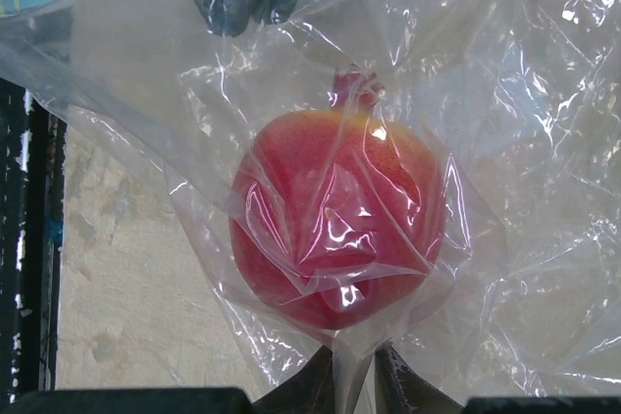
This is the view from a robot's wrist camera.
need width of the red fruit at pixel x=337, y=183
6.7 cm
